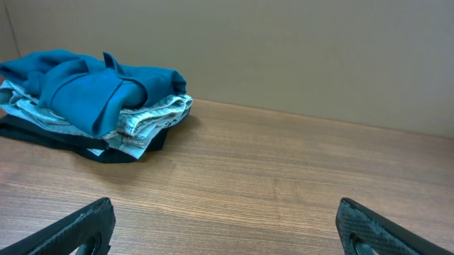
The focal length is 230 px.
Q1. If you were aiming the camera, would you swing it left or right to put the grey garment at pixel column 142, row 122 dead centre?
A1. left

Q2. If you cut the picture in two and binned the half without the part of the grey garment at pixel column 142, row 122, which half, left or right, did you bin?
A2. right

